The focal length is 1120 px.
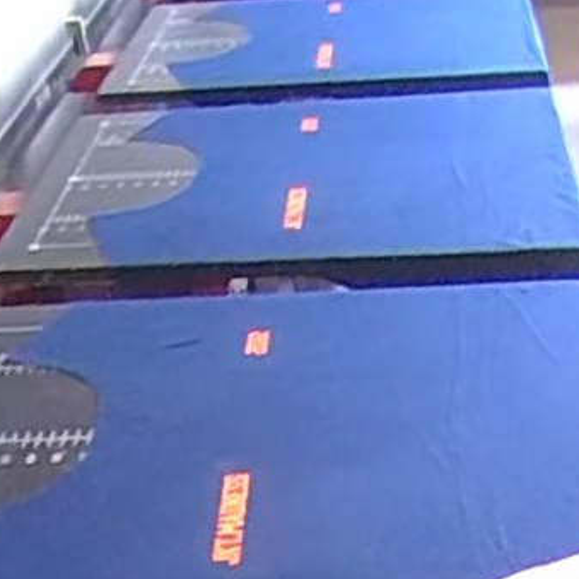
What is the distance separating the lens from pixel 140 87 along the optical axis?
62.71 inches

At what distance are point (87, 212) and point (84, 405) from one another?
379 mm

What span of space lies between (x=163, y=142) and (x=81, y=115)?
14.8cm

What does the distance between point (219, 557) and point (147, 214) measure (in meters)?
0.554

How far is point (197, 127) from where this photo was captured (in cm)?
143.7

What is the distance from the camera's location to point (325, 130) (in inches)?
53.76

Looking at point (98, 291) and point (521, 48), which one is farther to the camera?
point (521, 48)

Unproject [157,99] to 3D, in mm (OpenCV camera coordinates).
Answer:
(-175, -253, 1526)

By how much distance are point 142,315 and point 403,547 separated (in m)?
0.395

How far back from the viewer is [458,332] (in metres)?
0.976

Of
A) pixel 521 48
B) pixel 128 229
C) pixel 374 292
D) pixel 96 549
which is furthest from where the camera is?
pixel 521 48

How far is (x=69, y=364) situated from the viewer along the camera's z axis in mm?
989

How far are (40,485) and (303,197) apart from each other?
49.7 cm

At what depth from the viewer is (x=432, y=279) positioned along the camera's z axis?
1.053m

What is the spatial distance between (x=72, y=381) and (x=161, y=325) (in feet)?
0.351

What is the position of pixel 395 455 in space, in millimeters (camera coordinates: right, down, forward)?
(80, 126, 846)

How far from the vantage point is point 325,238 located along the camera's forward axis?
1150 millimetres

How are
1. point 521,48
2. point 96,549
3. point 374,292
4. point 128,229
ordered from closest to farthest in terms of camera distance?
point 96,549 < point 374,292 < point 128,229 < point 521,48

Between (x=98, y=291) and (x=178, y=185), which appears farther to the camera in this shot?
(x=178, y=185)

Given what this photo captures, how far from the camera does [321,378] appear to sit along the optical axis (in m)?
0.941

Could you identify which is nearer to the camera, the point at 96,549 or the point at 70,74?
the point at 96,549

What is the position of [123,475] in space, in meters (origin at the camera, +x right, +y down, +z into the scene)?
(-0.124, 0.140, 0.845)

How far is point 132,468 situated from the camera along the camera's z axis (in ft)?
2.798
